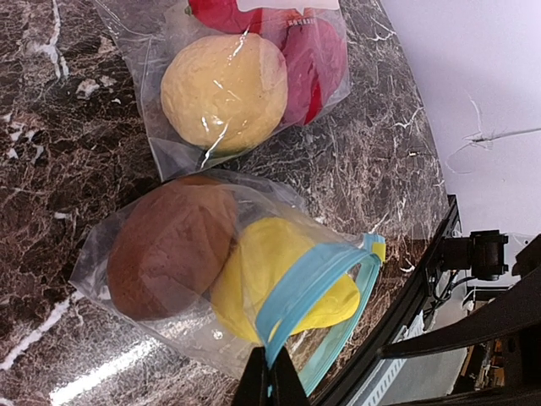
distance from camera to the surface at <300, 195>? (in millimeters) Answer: The depth is 261 mm.
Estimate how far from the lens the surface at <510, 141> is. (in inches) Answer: It's about 18.7 in away.
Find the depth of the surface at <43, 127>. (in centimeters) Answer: The camera is 13.5 cm from the surface at <43, 127>.
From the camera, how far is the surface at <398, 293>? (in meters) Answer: 0.372 m, roughly.
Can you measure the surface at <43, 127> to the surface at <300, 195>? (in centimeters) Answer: Just about 21.2 cm.
